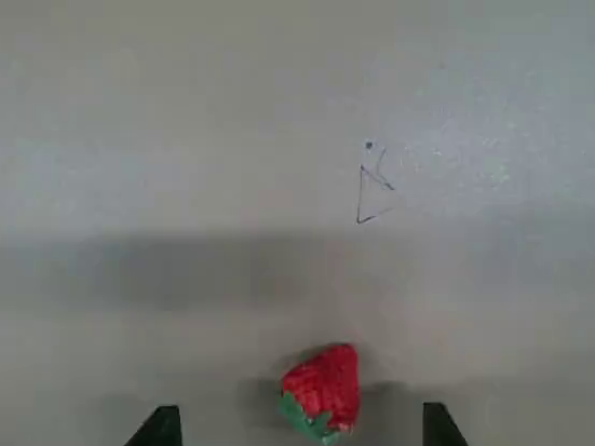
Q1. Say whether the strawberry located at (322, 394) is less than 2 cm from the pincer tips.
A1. Yes

